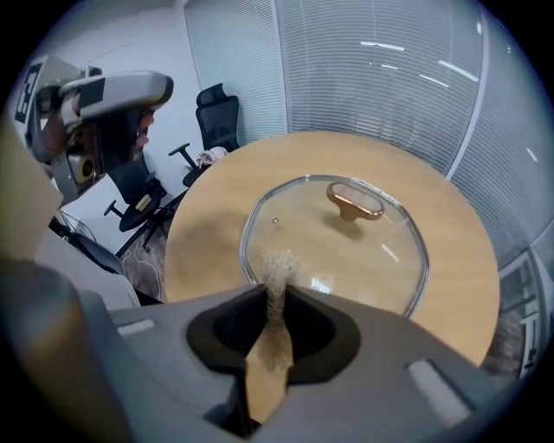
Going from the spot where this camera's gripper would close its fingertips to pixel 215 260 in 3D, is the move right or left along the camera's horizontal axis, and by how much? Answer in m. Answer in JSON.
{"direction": "left", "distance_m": 0.090}

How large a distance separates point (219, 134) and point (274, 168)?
1.159m

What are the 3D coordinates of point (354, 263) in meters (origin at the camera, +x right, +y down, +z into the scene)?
(0.105, 0.059, 0.161)

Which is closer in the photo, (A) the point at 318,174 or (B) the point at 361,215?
(B) the point at 361,215

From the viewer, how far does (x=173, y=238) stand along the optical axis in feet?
0.733

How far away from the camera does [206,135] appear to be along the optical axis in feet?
3.690

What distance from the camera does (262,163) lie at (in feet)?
1.292

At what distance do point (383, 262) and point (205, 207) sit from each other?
35.2 cm

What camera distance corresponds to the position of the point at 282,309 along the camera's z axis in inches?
3.80

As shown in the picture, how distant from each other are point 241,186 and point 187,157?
123.9 centimetres

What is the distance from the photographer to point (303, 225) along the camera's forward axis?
8.41 inches

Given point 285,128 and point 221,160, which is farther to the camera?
point 285,128

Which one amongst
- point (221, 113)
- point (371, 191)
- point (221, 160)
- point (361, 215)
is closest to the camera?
point (361, 215)

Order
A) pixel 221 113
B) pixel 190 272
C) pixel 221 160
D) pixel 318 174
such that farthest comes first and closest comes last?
pixel 221 113, pixel 221 160, pixel 318 174, pixel 190 272

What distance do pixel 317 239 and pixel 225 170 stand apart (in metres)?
0.362

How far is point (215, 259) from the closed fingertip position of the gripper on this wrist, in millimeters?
122

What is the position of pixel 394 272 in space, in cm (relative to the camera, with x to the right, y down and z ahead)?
(16.5, 7.3, 14.2)

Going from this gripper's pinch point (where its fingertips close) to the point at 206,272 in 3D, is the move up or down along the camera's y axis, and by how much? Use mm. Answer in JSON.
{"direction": "down", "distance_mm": 25}

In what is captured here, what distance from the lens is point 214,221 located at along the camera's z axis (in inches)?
9.51

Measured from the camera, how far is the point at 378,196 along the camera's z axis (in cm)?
24.2

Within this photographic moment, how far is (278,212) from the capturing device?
238mm

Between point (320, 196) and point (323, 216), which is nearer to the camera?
point (323, 216)

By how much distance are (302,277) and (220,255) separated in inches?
5.01

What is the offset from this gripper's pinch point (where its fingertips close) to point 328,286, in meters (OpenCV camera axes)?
(0.069, 0.029, 0.040)

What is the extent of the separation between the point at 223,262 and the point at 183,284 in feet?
0.240

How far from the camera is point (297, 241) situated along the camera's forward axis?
0.194m

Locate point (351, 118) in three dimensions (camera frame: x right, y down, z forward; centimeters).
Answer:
(42.6, -59.4, 58.2)
